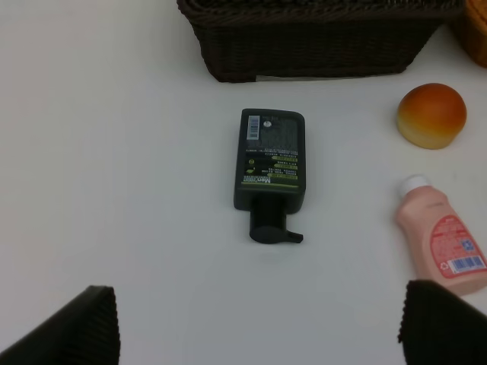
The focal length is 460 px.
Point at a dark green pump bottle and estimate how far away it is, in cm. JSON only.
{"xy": [270, 161], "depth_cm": 41.9}
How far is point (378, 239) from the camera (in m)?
0.42
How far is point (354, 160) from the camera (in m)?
0.47
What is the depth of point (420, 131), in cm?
47.1
